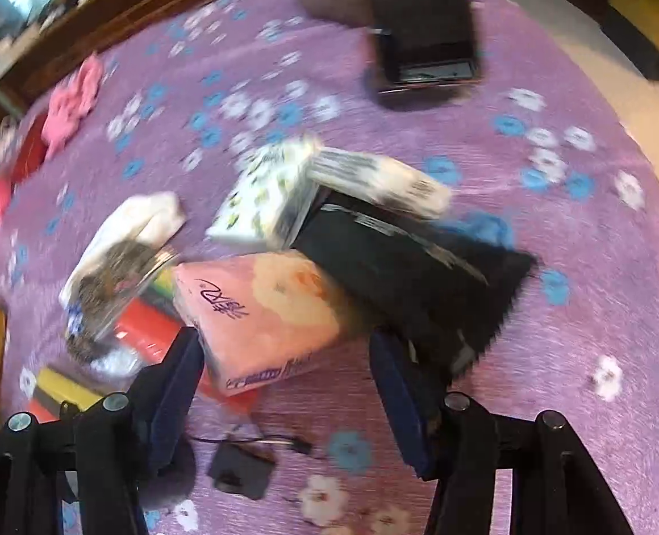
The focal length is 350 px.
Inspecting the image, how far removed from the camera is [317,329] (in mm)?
131

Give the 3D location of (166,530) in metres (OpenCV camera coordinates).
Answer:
(-0.089, 0.161, 0.148)

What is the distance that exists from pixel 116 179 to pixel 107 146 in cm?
7.1

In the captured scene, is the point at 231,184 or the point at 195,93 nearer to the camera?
the point at 231,184

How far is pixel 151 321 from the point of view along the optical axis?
0.160 m

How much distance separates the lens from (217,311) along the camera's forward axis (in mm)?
120

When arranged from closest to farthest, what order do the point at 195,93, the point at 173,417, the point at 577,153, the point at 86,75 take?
the point at 173,417, the point at 577,153, the point at 195,93, the point at 86,75

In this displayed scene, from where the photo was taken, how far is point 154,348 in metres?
0.157

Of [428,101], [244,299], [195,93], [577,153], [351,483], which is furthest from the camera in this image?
[195,93]

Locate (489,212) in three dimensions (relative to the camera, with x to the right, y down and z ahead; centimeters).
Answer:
(9.4, -3.0, 18.7)

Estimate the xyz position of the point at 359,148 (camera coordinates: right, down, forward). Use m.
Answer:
(0.022, -0.080, 0.226)

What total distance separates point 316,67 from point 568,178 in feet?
0.742

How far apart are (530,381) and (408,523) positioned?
89 millimetres

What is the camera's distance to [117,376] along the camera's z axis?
19.4 cm

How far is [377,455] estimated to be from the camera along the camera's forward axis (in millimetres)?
151

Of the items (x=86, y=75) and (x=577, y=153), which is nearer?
(x=577, y=153)

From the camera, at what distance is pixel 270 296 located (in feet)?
0.431

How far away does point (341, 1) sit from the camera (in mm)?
283

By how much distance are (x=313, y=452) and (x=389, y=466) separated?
3.8 cm

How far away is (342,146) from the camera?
9.08 inches

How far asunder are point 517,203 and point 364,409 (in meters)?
0.143

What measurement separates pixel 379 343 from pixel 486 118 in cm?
19.0

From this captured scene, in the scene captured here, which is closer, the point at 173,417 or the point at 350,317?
the point at 173,417
